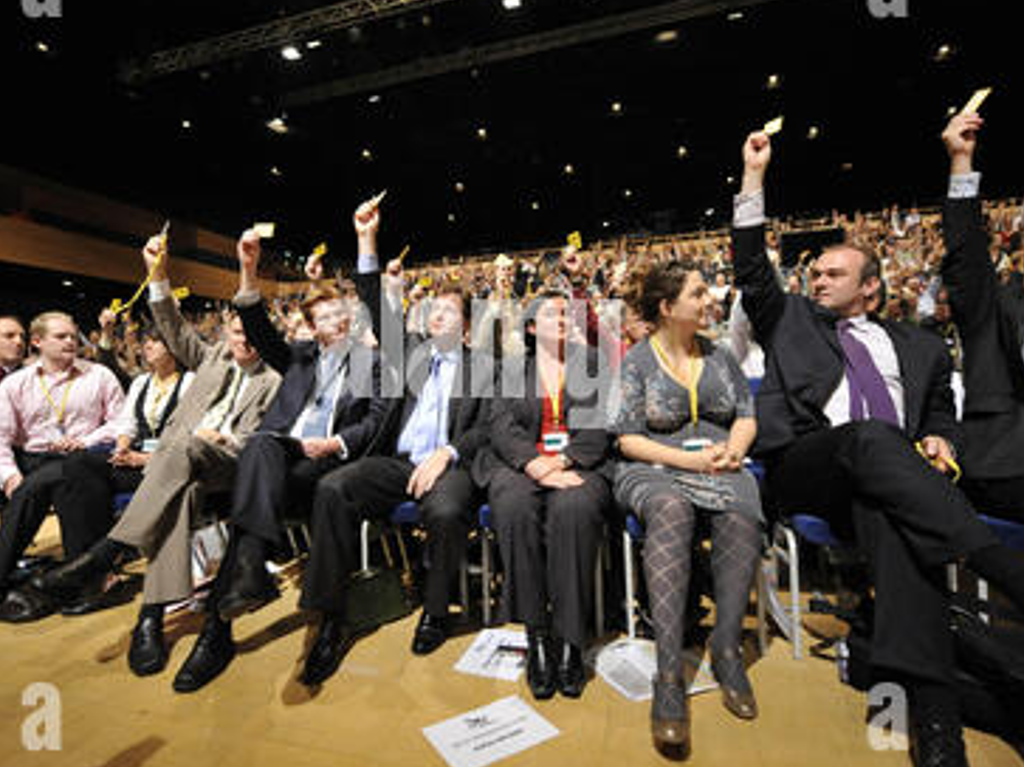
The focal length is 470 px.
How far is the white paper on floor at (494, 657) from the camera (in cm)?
184.7
